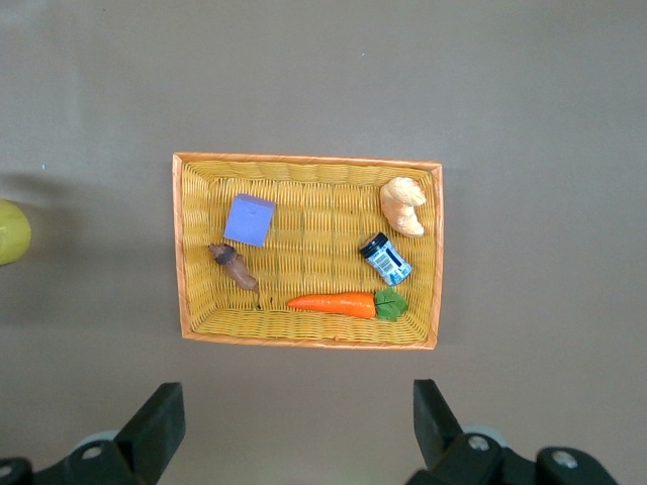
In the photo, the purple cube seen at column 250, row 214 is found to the left of the gripper.
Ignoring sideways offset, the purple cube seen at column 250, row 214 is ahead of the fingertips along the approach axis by forty-two centimetres.
